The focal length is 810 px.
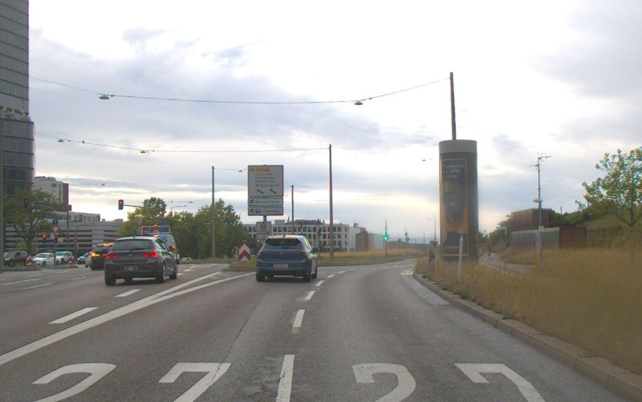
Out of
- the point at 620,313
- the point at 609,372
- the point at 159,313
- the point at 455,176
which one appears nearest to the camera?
the point at 609,372

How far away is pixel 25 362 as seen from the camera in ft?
32.0

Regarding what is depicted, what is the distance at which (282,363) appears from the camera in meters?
9.49

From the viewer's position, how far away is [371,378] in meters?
8.58

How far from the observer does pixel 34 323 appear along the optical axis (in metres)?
14.4

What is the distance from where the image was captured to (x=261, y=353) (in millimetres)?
10275

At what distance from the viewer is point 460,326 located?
1367 cm

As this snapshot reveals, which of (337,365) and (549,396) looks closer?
(549,396)

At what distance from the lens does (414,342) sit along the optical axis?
11429mm

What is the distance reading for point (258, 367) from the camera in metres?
9.14

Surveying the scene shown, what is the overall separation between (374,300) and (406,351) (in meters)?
8.66

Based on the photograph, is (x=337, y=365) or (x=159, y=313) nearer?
(x=337, y=365)

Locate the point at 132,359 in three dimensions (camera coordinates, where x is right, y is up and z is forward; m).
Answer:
(-2.28, -1.83, 9.89)

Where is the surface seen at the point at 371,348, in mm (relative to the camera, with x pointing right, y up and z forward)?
(675, -1888, 10775)

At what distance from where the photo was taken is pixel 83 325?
13843 millimetres

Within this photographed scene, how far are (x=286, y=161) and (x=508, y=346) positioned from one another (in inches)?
1476

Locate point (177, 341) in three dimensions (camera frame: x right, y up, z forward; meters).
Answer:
(-2.01, -1.88, 11.41)

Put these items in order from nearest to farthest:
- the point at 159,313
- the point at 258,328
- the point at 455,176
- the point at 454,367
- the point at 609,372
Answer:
the point at 609,372
the point at 454,367
the point at 258,328
the point at 159,313
the point at 455,176

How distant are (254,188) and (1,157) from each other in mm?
32712

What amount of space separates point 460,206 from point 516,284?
13.4 metres

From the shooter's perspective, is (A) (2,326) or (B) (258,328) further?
(A) (2,326)

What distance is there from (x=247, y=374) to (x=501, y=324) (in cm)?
554

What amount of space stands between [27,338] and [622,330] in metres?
8.45
